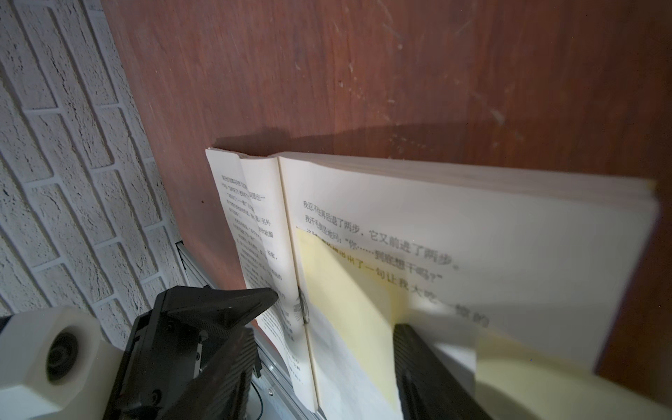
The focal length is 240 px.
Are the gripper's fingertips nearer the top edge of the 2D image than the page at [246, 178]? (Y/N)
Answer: N.
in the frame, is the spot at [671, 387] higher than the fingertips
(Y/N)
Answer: N.
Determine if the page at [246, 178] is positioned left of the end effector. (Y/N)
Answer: Y.
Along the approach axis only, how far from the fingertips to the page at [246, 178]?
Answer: 0.09 metres.
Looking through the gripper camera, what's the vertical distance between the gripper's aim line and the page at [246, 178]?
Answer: Up by 0.03 metres.
